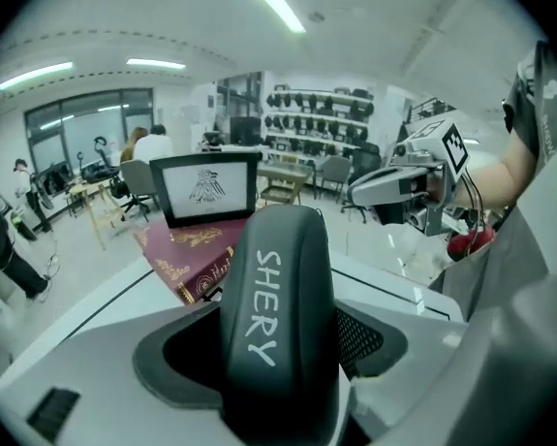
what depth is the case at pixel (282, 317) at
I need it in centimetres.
7.5 cm
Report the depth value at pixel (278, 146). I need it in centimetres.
282.6 cm
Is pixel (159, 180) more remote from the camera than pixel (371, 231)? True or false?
False
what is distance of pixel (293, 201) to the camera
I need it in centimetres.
151.8 cm
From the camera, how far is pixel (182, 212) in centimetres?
21.2 cm
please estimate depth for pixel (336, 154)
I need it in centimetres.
241.8 cm
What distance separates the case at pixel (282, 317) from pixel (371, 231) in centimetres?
217.9 cm
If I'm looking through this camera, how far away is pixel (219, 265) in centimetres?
18.1 cm
